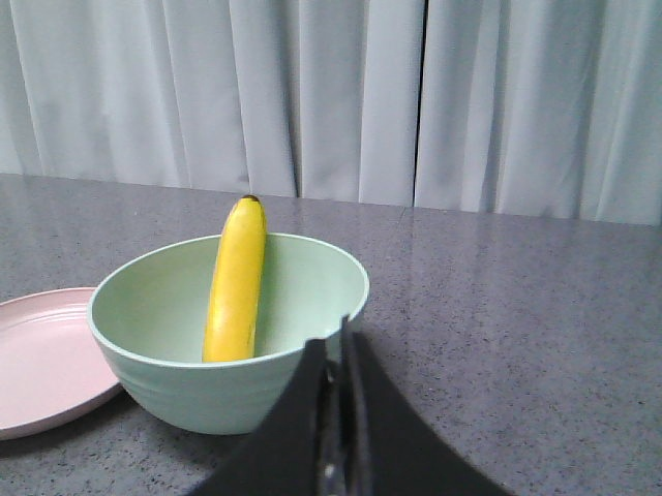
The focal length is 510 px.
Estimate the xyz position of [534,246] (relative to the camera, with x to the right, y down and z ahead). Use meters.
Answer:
(0.272, 0.014, 0.674)

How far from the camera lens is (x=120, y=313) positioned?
1.266 feet

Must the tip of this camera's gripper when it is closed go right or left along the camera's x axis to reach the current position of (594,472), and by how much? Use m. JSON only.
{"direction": "right", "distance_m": 0.171}

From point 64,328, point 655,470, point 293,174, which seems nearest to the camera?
point 655,470

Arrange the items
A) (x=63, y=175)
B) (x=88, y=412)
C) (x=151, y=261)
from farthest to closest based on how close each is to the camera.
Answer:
(x=63, y=175)
(x=151, y=261)
(x=88, y=412)

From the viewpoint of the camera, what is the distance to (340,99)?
798 millimetres

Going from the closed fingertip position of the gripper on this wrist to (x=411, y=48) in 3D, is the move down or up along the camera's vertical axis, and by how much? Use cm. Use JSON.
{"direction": "up", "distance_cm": 30.1}

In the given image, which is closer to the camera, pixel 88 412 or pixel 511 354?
pixel 88 412

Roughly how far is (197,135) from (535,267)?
0.578 metres

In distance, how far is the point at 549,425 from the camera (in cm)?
37.5

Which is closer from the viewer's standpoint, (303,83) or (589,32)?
(589,32)

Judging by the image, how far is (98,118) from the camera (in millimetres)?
921

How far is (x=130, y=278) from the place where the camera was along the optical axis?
1.338ft

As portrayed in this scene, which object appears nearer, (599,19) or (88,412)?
(88,412)

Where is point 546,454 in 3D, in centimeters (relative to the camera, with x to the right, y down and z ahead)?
(14.8, 14.8, 34.9)

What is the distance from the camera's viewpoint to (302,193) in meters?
0.872

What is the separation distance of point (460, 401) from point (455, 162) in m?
0.470

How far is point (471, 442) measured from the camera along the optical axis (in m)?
0.360

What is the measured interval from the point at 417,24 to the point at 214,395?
606 millimetres

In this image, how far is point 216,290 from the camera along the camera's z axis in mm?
414

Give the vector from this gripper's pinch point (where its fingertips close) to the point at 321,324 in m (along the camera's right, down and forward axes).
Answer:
(-0.009, 0.045, 0.321)

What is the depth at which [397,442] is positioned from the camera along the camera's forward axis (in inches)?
2.85

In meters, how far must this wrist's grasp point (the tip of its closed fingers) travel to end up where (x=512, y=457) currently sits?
0.286

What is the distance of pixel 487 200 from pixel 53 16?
782 mm

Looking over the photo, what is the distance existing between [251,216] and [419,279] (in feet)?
0.786

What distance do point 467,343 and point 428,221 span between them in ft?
1.038

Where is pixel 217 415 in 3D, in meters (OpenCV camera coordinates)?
(-0.067, 0.109, 0.309)
